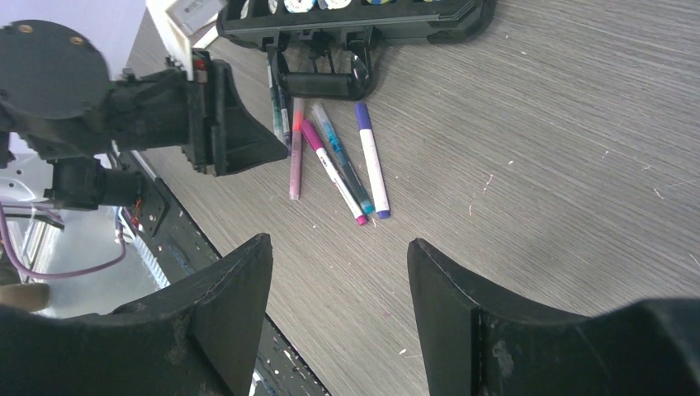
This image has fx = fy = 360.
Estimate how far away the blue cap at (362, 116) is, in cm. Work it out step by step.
Physical size ≈ 2.9 cm
Endpoints: (359, 103), (365, 129)
Apparent size = √((365 - 359)² + (129 - 103)²) = 27 px
Depth = focal length × physical size / apparent size = 360 × 2.9 / 27 = 38.7 cm
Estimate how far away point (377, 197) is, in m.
0.347
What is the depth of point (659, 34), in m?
0.243
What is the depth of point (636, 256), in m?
0.241
